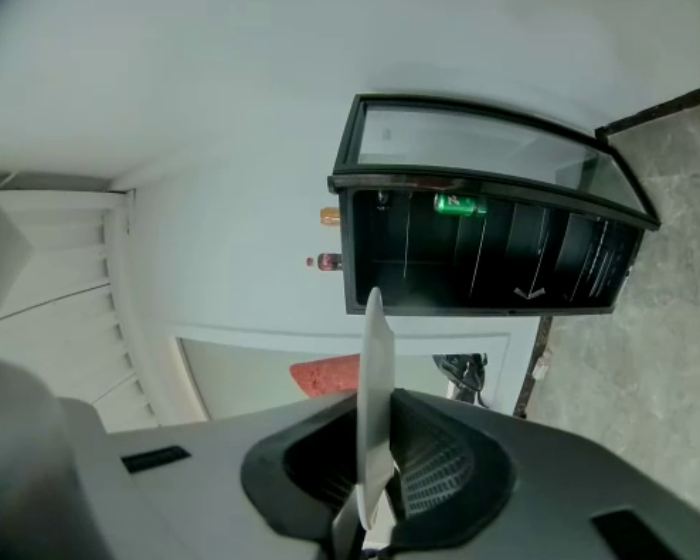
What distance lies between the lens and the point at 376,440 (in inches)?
3.53

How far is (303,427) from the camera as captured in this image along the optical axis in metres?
0.070

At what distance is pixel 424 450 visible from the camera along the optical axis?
0.235 feet

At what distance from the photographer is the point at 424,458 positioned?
0.071 m

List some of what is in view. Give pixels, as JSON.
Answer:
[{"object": "plate", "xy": [376, 393]}, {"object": "green can", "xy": [455, 206]}, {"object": "fridge", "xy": [486, 253]}]

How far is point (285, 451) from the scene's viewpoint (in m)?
0.056
